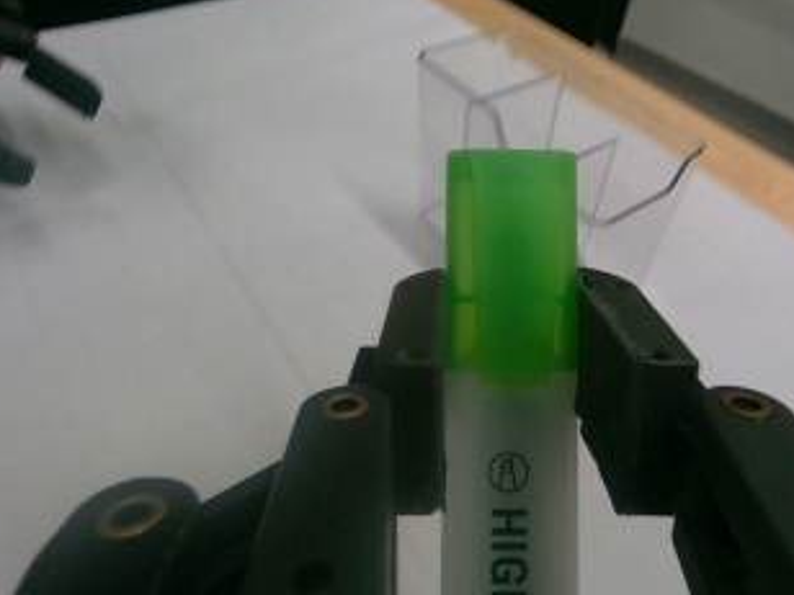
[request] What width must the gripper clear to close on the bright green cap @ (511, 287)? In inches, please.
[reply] 0.8 inches wide.
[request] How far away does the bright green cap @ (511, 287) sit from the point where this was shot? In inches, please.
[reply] Roughly 3.6 inches.
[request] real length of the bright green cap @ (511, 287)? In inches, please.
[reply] About 1.5 inches.
